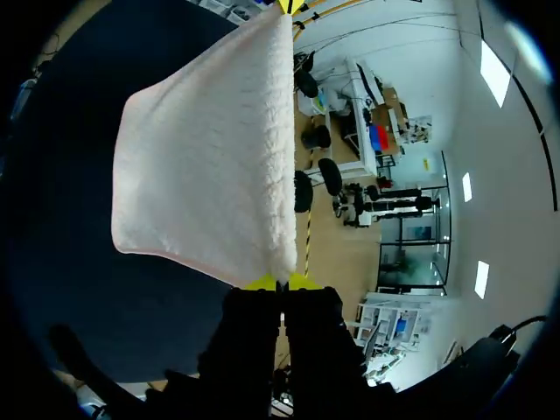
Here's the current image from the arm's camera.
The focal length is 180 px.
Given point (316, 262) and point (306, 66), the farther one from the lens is point (316, 262).
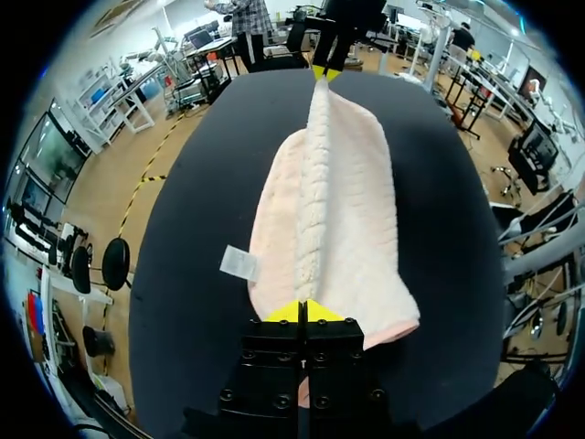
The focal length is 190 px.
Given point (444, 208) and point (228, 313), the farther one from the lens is point (444, 208).
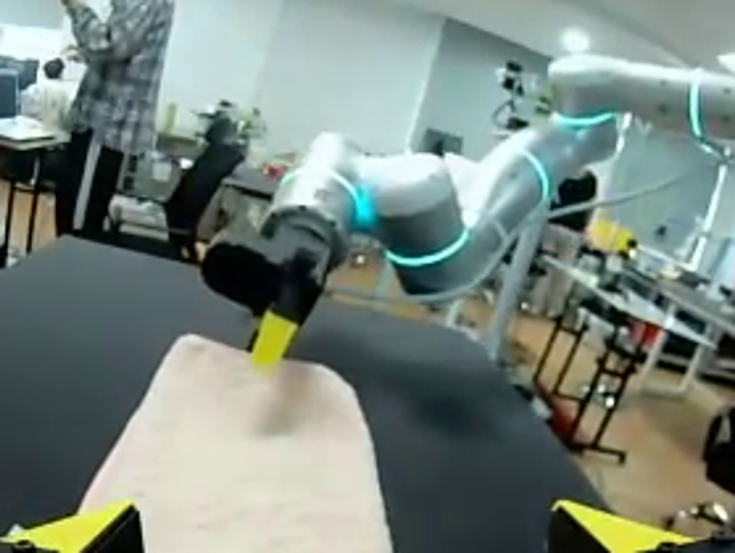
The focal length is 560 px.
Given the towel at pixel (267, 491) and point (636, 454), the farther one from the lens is point (636, 454).
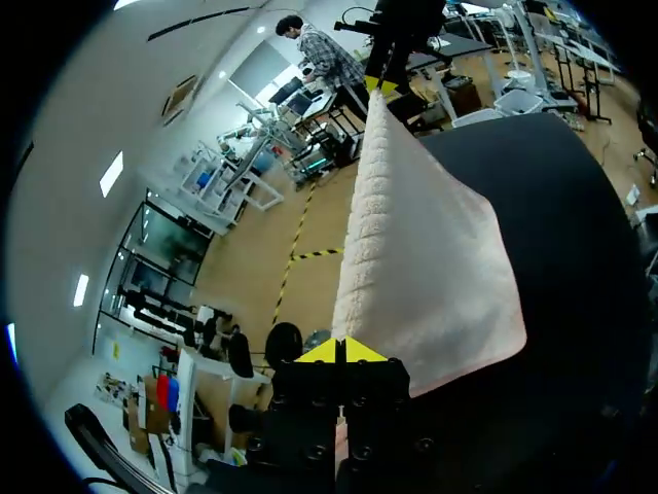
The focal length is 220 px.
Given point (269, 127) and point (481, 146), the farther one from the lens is point (269, 127).
